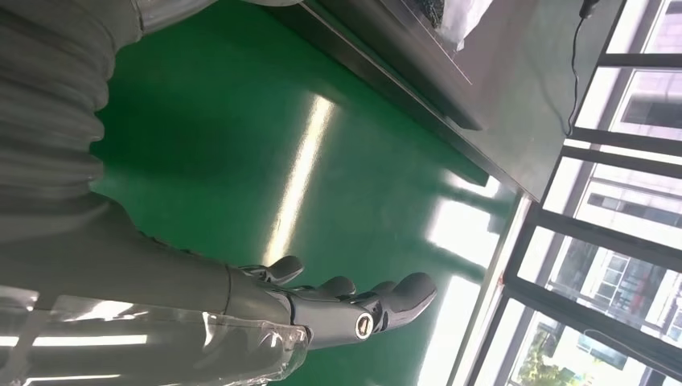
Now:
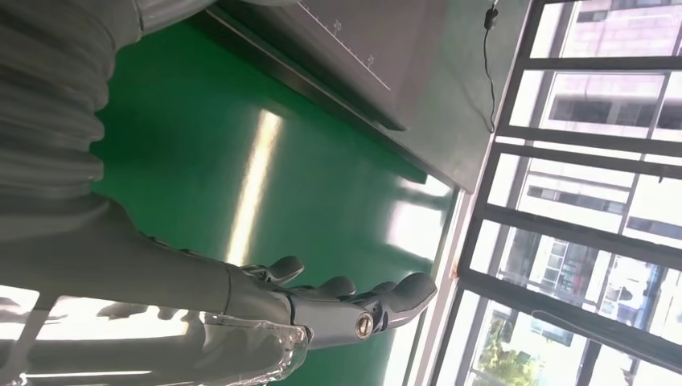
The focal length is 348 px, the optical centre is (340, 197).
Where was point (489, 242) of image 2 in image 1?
[540, 250]
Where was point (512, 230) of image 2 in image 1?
[567, 239]
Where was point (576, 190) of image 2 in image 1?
[644, 202]
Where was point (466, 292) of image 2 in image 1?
[510, 300]
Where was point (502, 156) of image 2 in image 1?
[563, 160]
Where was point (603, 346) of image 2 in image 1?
[667, 378]
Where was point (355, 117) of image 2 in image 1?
[425, 112]
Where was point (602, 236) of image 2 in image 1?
[673, 254]
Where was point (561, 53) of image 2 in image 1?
[643, 48]
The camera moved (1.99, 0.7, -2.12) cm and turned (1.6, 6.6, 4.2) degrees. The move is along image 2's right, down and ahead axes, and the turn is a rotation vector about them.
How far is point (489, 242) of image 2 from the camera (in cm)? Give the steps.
In image 1: (540, 250)
Lens distortion: small
Corrected for the turn = (540, 250) rotated by (-1.6, -6.6, -4.2) degrees = (494, 244)
Disparity in x = 494 − 489 = 5 px, too small to triangulate
Depth ≈ 231.0 cm
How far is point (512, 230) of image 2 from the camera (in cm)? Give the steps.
In image 1: (567, 239)
Lens distortion: small
Corrected for the turn = (567, 239) rotated by (-1.6, -6.6, -4.2) degrees = (517, 232)
Disparity in x = 517 − 512 = 5 px, too small to triangulate
Depth ≈ 225.0 cm
